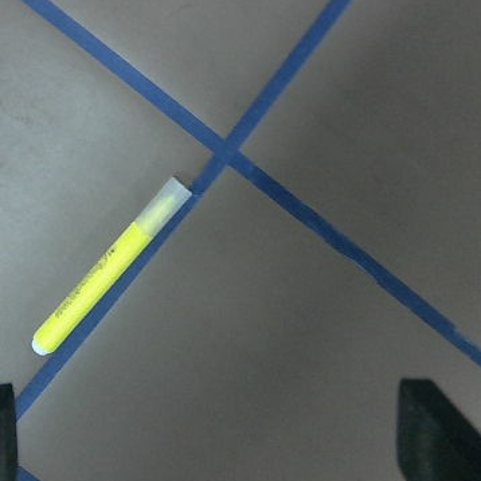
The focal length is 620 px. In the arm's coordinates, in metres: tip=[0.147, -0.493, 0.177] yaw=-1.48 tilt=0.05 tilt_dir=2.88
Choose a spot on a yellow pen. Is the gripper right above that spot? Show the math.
Yellow pen: at (172, 195)
Going straight down, the gripper lands at: (183, 225)
Gap right in the image ≈ -0.007 m
Gap up in the image ≈ 0.017 m
Image right, in the arm's axes = (cos(yaw), sin(yaw)) = (cos(-1.48), sin(-1.48)) = (0.091, -0.996)
Image up, in the arm's axes = (-sin(yaw), cos(yaw)) = (0.996, 0.091)
Move = gap right · image right + gap up · image up = -0.007 · (0.091, -0.996) + 0.017 · (0.996, 0.091) = (0.016, 0.009) m
Goal = tip + move = (0.147, -0.493) + (0.016, 0.009) = (0.163, -0.484) m
Distance to move = √(0.016² + 0.009²) = 0.018 m
Lined up (within 0.02 m)? 0.018 < 0.02, so yes
